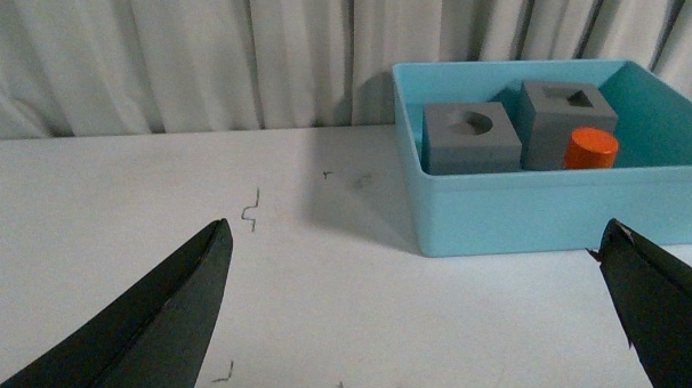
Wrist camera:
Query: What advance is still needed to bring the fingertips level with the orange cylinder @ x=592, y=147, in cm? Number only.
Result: 29
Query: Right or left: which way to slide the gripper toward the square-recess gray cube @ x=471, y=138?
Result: right
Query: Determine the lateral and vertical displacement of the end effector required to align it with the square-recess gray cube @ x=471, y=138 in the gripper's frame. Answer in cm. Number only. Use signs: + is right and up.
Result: [+10, -16]
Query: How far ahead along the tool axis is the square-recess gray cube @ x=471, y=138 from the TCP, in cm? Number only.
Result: 31
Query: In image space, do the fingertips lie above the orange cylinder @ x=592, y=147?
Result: no
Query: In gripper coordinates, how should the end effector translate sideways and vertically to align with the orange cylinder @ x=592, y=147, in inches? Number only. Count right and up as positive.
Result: [+8, -7]
